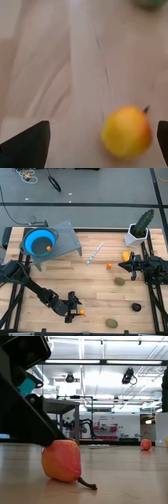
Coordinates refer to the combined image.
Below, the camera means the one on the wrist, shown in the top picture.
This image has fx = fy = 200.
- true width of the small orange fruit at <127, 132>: 2.9 cm.
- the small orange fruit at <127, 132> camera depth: 11.1 cm.
